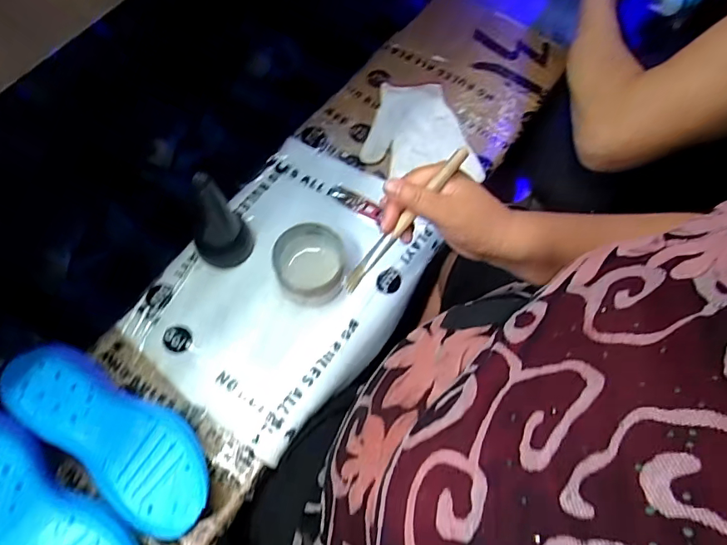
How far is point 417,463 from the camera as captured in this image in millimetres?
259

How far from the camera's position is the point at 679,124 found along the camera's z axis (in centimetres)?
52.9

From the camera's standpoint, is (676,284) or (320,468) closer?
(676,284)

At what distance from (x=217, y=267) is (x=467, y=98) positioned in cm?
43.4

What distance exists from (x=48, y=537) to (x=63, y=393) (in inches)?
5.06

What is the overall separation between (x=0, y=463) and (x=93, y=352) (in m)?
0.15

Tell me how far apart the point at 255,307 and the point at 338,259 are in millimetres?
116

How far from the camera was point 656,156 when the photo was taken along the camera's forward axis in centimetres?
56.5

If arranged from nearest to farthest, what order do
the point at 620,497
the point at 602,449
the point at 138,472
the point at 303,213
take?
the point at 620,497 < the point at 602,449 < the point at 138,472 < the point at 303,213

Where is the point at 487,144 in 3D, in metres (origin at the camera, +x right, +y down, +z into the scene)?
(0.177, -0.184, 0.713)

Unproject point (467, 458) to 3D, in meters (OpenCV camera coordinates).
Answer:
(0.051, 0.091, 0.244)

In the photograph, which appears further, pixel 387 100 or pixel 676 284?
pixel 387 100

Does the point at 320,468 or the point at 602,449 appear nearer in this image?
the point at 602,449

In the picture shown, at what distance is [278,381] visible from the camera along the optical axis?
558 millimetres

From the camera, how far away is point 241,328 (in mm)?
582

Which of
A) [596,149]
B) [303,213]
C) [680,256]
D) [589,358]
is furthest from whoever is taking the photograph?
[303,213]

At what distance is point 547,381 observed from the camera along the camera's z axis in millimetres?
254

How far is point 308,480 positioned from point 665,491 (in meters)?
0.41

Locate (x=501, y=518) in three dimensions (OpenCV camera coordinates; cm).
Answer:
(5.8, 10.4, 20.9)

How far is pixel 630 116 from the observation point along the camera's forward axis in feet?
1.78

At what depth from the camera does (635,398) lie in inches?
8.55

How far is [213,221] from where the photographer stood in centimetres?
54.5

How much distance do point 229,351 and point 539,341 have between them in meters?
0.38
